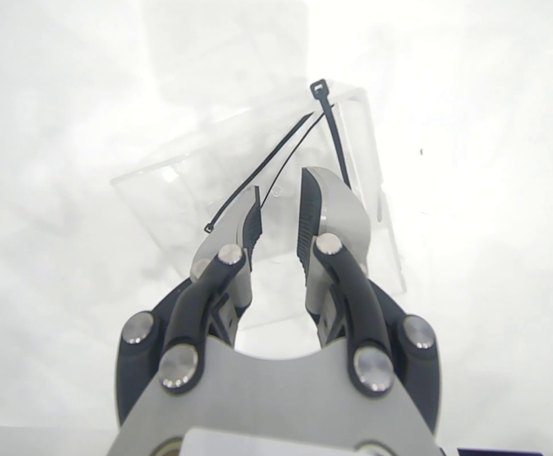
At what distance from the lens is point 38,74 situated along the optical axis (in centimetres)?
10.8

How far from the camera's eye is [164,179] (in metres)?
0.139

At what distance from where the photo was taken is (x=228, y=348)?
6.8 cm

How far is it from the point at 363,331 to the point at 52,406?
35.3 cm

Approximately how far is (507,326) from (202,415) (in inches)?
9.38

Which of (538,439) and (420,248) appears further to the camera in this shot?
(538,439)

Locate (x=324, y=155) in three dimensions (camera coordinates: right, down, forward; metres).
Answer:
(0.025, -0.039, 0.128)

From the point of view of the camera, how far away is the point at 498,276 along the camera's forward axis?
0.574ft

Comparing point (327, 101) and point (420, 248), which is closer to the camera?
point (327, 101)

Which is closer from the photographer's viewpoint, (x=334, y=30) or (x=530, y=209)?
(x=334, y=30)

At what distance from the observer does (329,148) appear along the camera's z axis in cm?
12.6

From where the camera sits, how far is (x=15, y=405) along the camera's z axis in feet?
0.930

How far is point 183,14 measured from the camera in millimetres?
93

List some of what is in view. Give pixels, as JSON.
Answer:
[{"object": "clear plastic block", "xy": [189, 172]}, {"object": "black zip tie", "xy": [334, 137]}]

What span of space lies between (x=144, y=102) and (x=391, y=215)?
145mm

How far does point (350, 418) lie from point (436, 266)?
0.472 feet

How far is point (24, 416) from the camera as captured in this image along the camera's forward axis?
0.972 ft

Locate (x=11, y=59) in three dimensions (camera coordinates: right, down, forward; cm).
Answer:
(-12.0, -7.6, 10.5)
